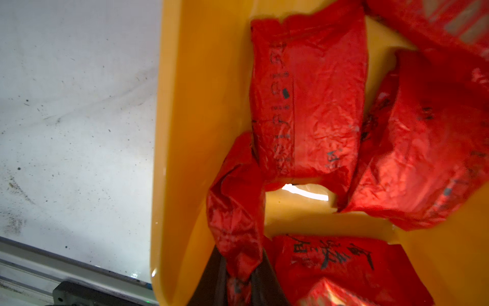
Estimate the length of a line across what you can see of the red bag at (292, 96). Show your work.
Real size ≈ 5.7 cm
Opposite edges: (249, 96), (363, 98)
Apparent size = √((363 - 249)² + (98 - 96)²) = 114 px
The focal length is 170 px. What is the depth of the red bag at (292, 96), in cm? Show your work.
Distance from the camera = focal length · real size / apparent size = 170 · 5.7 / 114 = 8.5 cm
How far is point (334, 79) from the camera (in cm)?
8.3
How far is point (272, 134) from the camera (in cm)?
9.6
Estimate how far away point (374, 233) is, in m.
0.127
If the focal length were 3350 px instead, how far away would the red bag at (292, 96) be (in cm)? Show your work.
Distance from the camera = focal length · real size / apparent size = 3350 · 5.7 / 114 = 167.5 cm
